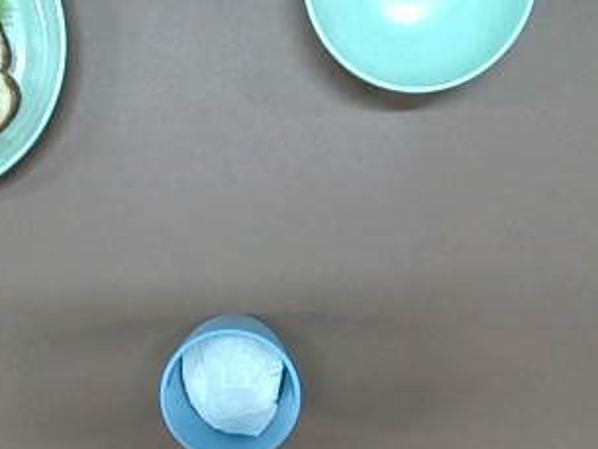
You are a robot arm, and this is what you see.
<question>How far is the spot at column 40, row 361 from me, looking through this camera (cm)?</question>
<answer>51.1 cm.</answer>
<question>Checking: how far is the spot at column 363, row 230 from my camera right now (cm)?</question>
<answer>51.9 cm.</answer>
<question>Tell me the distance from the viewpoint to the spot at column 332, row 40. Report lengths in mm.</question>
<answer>471 mm.</answer>
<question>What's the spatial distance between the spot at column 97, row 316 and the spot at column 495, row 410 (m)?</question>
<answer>0.286 m.</answer>
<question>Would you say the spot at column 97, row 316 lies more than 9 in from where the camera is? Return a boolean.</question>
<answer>True</answer>
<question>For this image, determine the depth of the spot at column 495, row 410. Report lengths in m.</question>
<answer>0.536 m.</answer>
